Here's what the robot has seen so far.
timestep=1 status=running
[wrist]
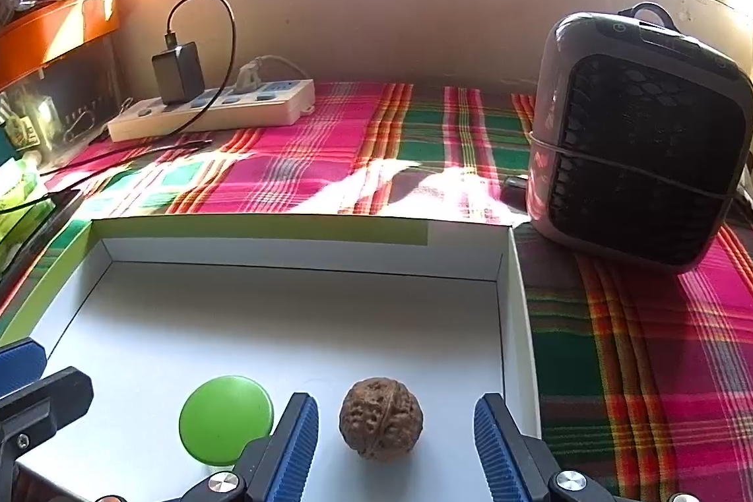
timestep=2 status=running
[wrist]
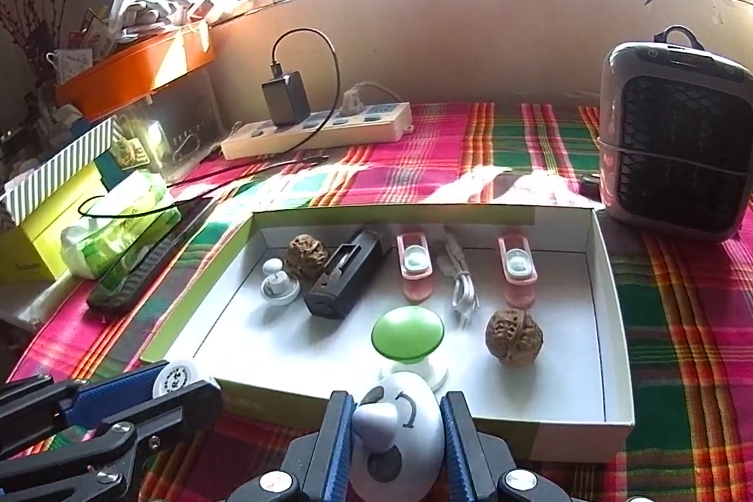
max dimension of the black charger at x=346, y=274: 2.6 inches
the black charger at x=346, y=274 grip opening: 1.0 inches
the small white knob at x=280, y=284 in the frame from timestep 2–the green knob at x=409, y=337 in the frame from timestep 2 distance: 4.2 inches
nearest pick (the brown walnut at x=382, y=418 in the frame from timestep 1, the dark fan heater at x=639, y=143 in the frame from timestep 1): the brown walnut
